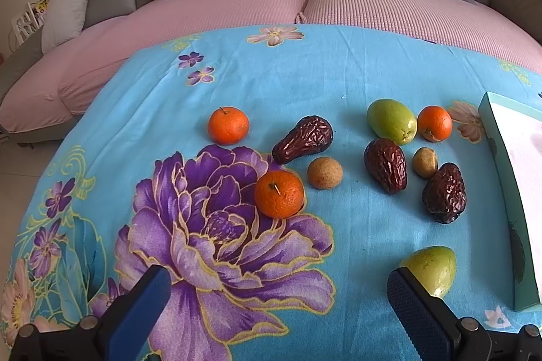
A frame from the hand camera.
To drag a selection box from the center of the green fruit seen at (391, 119) to the center of the orange seen at (277, 193) in top-origin pixel coordinates, would the y displacement be positive or negative?
positive
From the camera's view, the space between the wrinkled dark fruit seen at (445, 197) and the orange seen at (277, 193) lies on which side of the wrinkled dark fruit seen at (445, 197), right or left?
left
Which side edge of the image is the wrinkled brown date seen at (384, 157) close to, right or left?
right
